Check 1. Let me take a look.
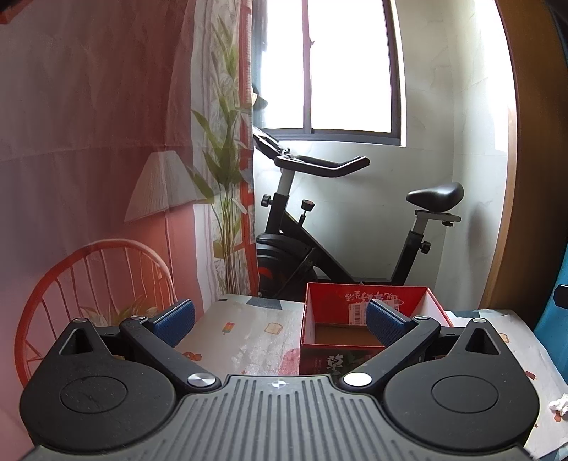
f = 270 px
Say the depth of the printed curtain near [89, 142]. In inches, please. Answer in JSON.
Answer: {"value_in": 11.5}
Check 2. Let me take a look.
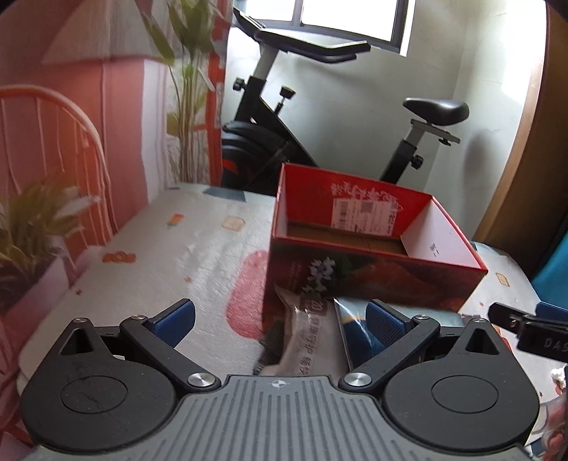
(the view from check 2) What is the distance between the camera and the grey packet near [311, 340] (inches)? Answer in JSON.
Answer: {"value_in": 9.3}
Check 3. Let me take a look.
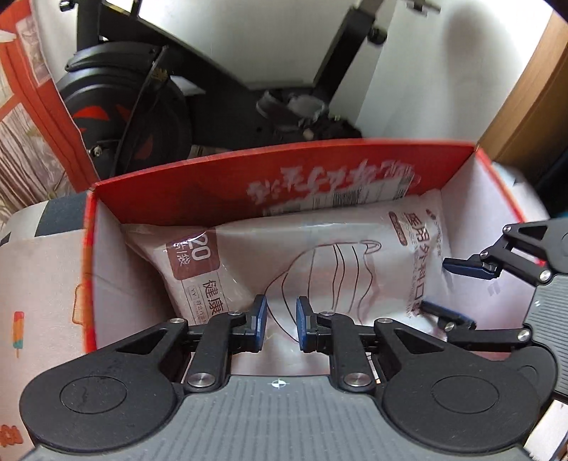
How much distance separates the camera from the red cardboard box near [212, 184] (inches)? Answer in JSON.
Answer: {"value_in": 5.8}
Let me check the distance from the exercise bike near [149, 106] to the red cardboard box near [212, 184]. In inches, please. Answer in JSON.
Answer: {"value_in": 20.4}
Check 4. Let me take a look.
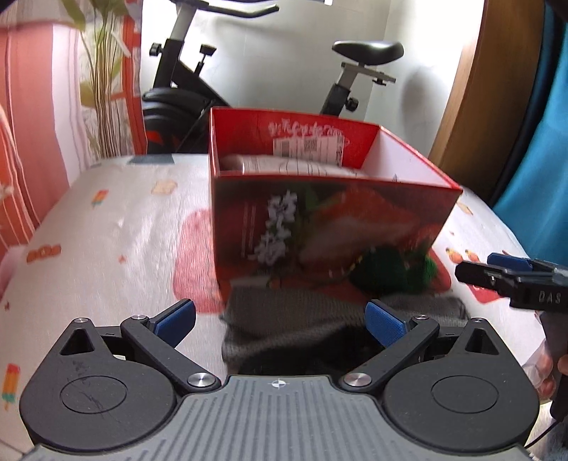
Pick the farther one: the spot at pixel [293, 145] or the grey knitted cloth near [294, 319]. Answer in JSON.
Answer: {"value": "spot at pixel [293, 145]"}
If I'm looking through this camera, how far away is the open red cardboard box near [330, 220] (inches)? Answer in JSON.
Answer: {"value_in": 10.2}
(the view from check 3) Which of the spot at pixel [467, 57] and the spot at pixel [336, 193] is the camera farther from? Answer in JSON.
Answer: {"value": "spot at pixel [467, 57]"}
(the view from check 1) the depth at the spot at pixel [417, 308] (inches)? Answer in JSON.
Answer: {"value_in": 22.8}
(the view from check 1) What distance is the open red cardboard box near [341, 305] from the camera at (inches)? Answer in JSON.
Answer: {"value_in": 24.1}
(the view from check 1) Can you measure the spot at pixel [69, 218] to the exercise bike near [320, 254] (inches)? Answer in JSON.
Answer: {"value_in": 37.2}
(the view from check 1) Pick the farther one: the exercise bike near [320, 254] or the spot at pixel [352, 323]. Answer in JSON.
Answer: {"value": "exercise bike near [320, 254]"}
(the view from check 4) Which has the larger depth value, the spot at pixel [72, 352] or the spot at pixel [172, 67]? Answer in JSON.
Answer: {"value": "spot at pixel [172, 67]"}
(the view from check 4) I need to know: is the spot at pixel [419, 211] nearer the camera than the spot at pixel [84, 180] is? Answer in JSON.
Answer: {"value": true}
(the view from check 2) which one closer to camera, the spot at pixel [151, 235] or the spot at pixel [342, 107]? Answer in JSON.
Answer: {"value": "spot at pixel [151, 235]"}
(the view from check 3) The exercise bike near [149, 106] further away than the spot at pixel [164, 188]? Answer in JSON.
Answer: {"value": true}
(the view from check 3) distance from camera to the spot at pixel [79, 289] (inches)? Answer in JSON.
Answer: {"value_in": 8.2}
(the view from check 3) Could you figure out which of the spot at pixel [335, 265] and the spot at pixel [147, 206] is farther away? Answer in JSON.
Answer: {"value": "spot at pixel [335, 265]"}
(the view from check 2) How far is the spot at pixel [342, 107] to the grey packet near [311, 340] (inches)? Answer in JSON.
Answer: {"value_in": 42.1}
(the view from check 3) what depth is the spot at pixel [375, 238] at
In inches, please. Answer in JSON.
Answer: {"value_in": 6.9}
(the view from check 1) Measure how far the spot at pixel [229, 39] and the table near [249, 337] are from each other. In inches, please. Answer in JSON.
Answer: {"value_in": 33.2}
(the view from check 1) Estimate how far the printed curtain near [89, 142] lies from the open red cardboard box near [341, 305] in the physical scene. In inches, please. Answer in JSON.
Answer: {"value_in": 24.1}
